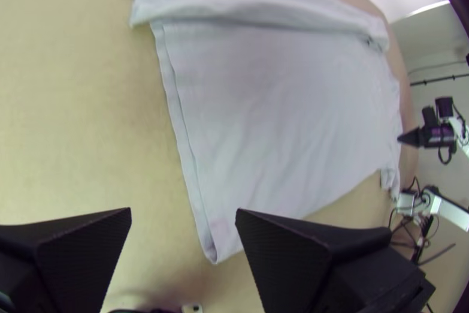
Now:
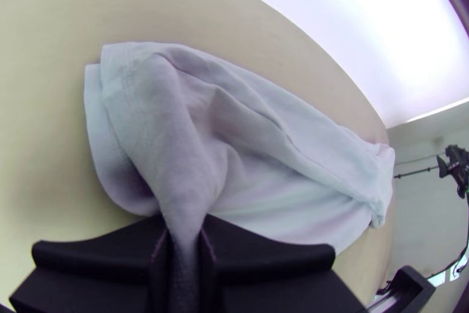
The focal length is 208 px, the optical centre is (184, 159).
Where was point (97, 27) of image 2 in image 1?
out of view
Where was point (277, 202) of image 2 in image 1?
[137, 19]
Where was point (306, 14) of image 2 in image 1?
out of view
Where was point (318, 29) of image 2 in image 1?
out of view
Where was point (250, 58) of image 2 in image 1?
out of view
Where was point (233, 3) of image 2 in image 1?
out of view
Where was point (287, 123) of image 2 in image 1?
out of view
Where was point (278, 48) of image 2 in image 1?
out of view
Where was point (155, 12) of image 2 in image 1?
out of view
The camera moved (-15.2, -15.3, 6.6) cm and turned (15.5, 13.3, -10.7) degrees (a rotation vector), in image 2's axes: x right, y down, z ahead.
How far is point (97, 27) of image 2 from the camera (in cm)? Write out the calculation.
Same point in image 1: out of view, so can't triangulate
Depth ≈ 11.6 cm
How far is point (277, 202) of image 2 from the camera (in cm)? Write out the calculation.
Same point in image 1: (137, 19)
Lens distortion: too large to triangulate
Depth ≈ 15.4 cm
